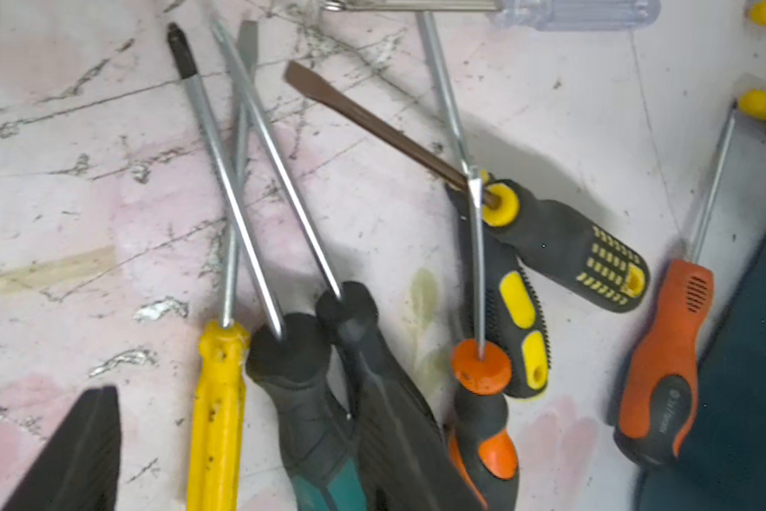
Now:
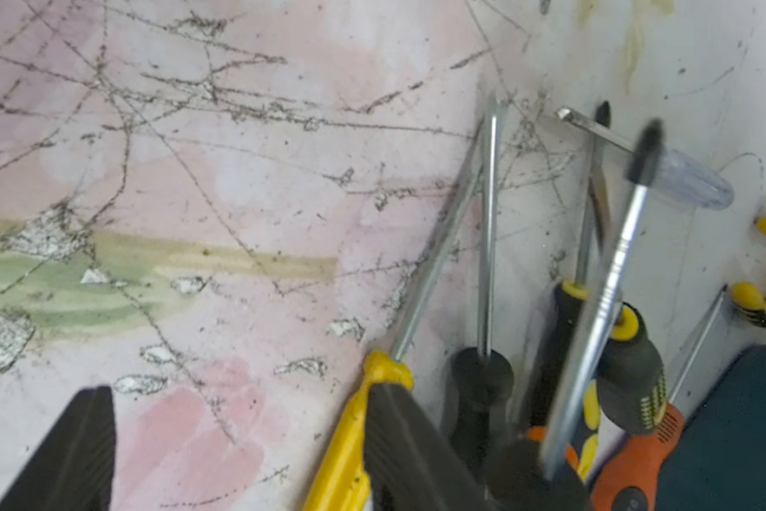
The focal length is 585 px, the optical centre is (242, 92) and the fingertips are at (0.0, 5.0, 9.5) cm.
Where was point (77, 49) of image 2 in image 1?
out of view
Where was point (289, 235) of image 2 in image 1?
[37, 242]
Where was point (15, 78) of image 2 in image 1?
out of view
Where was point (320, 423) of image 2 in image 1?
[176, 409]
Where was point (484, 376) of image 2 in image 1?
[328, 317]
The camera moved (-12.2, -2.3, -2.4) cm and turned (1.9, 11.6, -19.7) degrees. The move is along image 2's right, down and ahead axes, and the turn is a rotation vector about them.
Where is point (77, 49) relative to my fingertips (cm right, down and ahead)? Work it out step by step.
Match in image 1: out of view, so can't triangulate
Estimated depth ~ 14.1 cm
Right of the camera = (x - centre x) * depth / focal length = (77 - 242) * 14.1 / 585 = -4.0 cm
Down from the camera = (y - centre y) * depth / focal length = (49 - 92) * 14.1 / 585 = -1.0 cm
From the fingertips = (right, down, depth) - fingertips = (-4.0, -1.0, 14.1) - (0.0, 5.0, 9.5) = (-4.0, -6.0, 4.6) cm
Between the fingers? no
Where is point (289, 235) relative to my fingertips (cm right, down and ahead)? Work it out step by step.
Match in image 1: (37, 242)
Lens distortion: small
With the camera's turn undone = (37, 242) rotated by (-1.9, -11.6, 19.7) degrees = (-157, 171)
Shift in x = -157 - 289 = -446 px
Pixels from centre = -157 - 242 = -399 px
Depth = (focal length * move right - pixels from centre * move ahead) / shift = (585 * (-12.2) - (-399) * (-2.4)) / (-446) = (-7137 - 957.6) / (-446) = -8094.6 / (-446) = 18.1 cm
Right of the camera ~ 1.5 cm
Down from the camera ~ 4.2 cm
From the fingertips = (right, down, depth) - fingertips = (1.5, 4.2, 18.1) - (0.0, 5.0, 9.5) = (1.5, -0.8, 8.6) cm
Between the fingers? no
